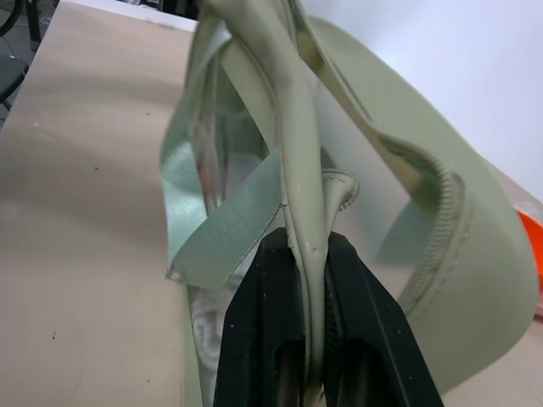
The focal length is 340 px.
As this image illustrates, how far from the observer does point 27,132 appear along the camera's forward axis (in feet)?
0.990

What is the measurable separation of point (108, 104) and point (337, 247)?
0.384 m

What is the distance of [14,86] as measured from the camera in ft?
1.167

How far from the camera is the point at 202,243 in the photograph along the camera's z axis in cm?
12.0

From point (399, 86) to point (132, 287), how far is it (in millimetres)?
190

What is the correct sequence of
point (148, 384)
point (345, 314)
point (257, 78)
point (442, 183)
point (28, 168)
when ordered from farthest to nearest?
point (28, 168)
point (148, 384)
point (257, 78)
point (442, 183)
point (345, 314)

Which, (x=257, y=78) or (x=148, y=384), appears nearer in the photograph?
(x=257, y=78)

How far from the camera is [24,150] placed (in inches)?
11.11

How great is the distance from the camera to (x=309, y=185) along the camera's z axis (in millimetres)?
80

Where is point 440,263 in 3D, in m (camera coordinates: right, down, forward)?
(0.041, 0.014, 0.079)

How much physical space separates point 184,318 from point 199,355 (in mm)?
28

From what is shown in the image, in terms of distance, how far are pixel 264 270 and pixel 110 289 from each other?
6.95 inches

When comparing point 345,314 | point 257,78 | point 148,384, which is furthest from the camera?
point 148,384

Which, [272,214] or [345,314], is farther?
[272,214]

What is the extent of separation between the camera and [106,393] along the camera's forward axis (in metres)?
0.167

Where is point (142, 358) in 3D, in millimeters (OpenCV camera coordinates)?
(-69, 86, 184)

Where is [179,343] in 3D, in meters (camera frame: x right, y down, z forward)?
(-0.052, 0.083, 0.197)

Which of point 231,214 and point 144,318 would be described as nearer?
point 231,214

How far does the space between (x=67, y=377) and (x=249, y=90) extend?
0.165m

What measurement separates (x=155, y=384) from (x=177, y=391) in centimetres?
1.2

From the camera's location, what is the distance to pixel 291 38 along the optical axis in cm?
11.7

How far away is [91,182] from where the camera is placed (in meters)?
0.275

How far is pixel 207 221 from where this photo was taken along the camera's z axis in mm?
116
